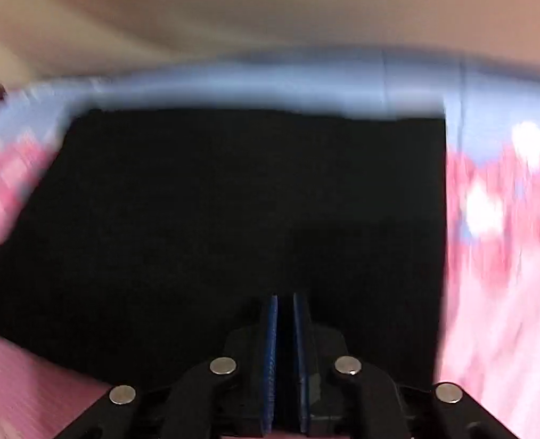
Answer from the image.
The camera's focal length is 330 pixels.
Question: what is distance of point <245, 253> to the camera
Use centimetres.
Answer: 17.3 centimetres.

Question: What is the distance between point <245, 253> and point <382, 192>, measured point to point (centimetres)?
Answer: 8.3 centimetres.

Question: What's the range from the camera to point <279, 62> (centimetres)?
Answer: 28.8 centimetres.

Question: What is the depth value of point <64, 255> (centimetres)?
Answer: 19.2 centimetres.

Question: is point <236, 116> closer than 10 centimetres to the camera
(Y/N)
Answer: N.

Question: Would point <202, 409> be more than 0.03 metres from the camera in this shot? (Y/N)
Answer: Y.

